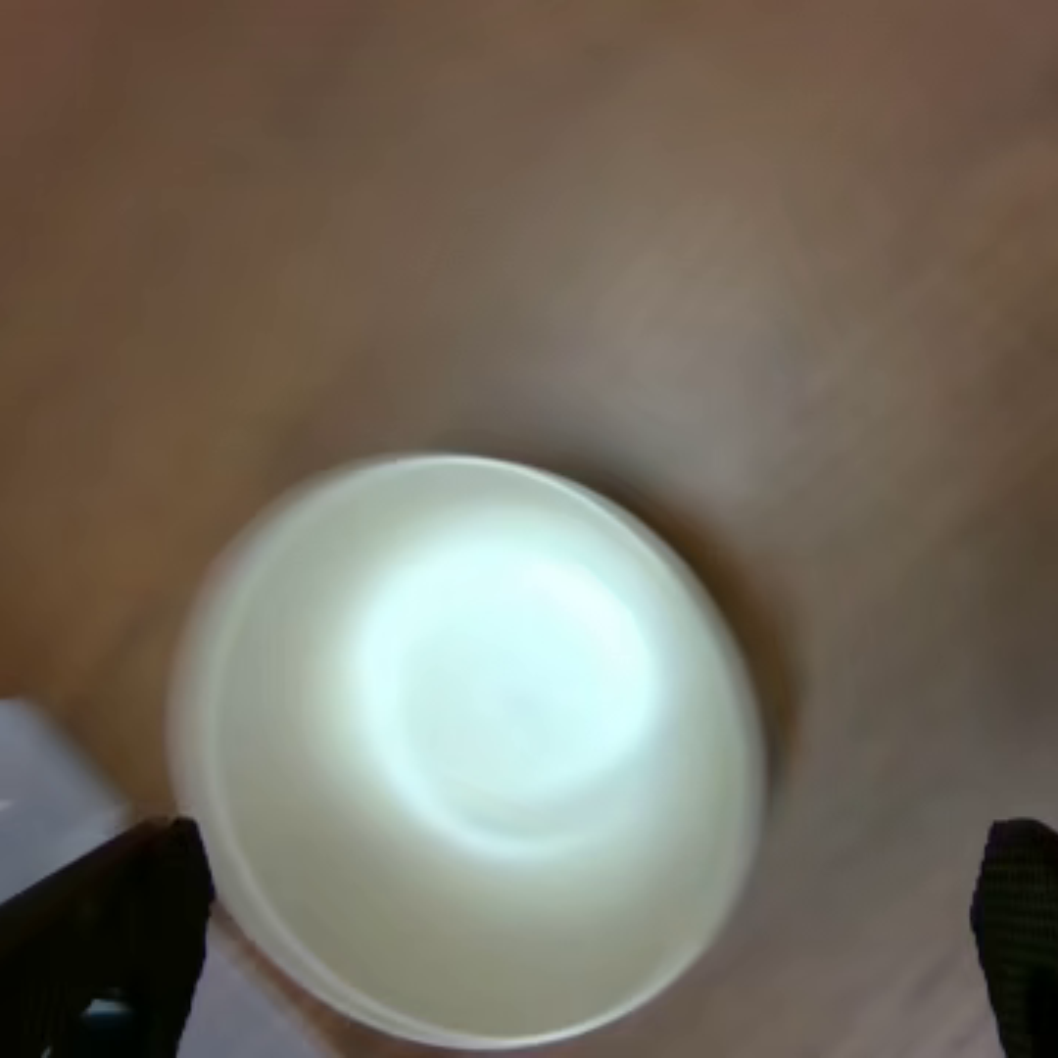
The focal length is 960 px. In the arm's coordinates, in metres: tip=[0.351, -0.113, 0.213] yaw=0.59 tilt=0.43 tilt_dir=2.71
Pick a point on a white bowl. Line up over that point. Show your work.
White bowl: pixel (471, 777)
Where the gripper would land: (739, 594)
Offset right in the image ≈ -0.092 m
Offset up in the image ≈ -0.069 m
Image right, in the arm's axes = (cos(yaw), sin(yaw)) = (cos(0.59), sin(0.59)) = (0.831, 0.556)
Image up, in the arm's axes = (-sin(yaw), cos(yaw)) = (-0.556, 0.831)
Move = offset right * image right + offset up * image up = -0.092 * (0.831, 0.556) + (-0.069) * (-0.556, 0.831) = (-0.038, -0.108) m
Target = tip + move = (0.351, -0.113) + (-0.038, -0.108) = (0.313, -0.221) m
Distance to move = sqrt((-0.038)^2 + (-0.108)^2) = 0.114 m
Lined up already (within 0.02 m)? 0.114 >= 0.02, so no
